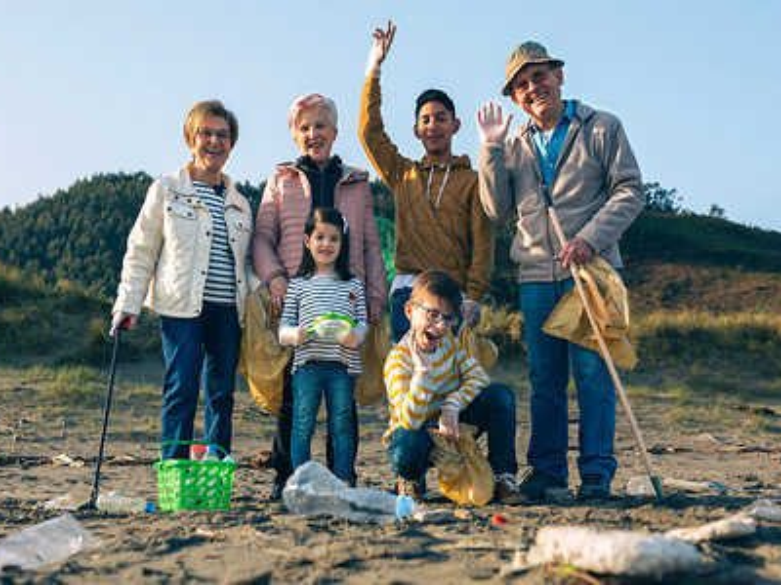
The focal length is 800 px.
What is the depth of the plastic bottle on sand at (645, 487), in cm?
439.1
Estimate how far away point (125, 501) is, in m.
4.070
